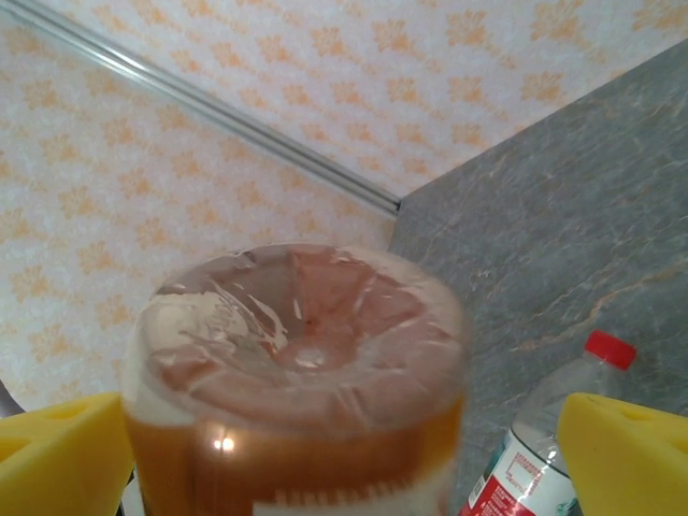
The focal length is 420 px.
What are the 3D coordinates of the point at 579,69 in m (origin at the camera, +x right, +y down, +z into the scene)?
(0.267, -0.214, 0.480)

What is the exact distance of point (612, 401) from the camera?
84 mm

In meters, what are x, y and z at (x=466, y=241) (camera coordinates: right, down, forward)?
(0.167, -0.019, 0.596)

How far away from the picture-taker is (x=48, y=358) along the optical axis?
2.050 feet

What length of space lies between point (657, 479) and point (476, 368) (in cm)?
43.1

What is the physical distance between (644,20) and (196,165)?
0.676m

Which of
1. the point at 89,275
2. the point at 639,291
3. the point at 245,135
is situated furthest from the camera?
the point at 245,135

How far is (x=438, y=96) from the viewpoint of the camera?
1.953ft

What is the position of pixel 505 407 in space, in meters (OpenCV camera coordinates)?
(0.156, 0.152, 0.414)

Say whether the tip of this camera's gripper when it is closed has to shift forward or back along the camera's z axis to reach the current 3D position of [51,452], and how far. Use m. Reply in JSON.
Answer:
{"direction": "back", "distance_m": 0.027}

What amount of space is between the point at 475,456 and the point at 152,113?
740 millimetres

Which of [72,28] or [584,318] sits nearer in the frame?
[584,318]

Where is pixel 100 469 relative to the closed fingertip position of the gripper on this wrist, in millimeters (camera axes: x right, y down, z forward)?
(-47, 5, -15)

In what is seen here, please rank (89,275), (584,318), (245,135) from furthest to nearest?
(245,135) > (89,275) > (584,318)

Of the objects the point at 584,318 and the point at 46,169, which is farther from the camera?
the point at 46,169

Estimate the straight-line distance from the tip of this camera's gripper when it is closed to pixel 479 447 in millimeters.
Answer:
389

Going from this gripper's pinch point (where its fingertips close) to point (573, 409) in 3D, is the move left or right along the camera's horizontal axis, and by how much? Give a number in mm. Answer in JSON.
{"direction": "right", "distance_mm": 46}

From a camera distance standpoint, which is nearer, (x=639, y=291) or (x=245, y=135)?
(x=639, y=291)

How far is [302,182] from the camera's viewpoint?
0.849m

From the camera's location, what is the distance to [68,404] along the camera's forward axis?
83mm

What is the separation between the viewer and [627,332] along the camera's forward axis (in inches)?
13.31

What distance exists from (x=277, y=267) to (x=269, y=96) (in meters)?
0.709

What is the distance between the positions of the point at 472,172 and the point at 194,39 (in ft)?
1.573

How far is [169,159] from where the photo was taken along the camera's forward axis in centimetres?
74.8

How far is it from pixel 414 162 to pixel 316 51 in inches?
10.52

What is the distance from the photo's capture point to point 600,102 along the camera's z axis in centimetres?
47.2

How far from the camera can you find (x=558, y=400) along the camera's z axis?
30.7cm
